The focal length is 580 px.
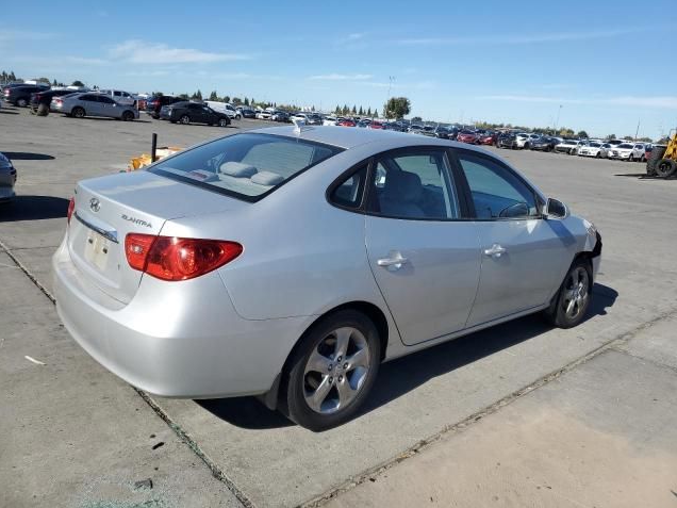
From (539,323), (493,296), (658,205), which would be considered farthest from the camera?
(658,205)

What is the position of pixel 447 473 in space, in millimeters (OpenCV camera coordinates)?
(534, 1073, 2853)

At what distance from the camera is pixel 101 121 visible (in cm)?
3237

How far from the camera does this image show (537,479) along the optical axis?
2888 millimetres

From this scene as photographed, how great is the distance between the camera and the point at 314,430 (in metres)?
3.11

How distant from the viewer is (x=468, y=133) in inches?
2089

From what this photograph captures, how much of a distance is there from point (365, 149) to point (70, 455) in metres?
2.17

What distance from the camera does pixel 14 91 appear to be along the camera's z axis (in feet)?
125

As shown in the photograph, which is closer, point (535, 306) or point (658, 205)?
point (535, 306)

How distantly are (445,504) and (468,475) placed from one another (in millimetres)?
274

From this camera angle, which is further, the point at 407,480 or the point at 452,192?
the point at 452,192

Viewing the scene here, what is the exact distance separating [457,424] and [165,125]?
35224 mm

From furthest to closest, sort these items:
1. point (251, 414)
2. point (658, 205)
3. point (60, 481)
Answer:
1. point (658, 205)
2. point (251, 414)
3. point (60, 481)

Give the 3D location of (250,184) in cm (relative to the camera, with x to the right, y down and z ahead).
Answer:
(-46, -36, 306)

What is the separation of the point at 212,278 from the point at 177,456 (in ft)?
3.02

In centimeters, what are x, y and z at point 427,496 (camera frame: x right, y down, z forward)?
(41, 111, 267)

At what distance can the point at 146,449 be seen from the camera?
2.81m

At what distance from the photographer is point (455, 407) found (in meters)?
3.52

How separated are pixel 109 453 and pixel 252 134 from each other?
2124mm

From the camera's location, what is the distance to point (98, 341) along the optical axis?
2784 millimetres

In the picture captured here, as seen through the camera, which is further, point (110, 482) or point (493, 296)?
point (493, 296)

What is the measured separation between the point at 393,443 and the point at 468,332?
118 centimetres

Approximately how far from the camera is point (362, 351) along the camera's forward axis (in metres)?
3.21
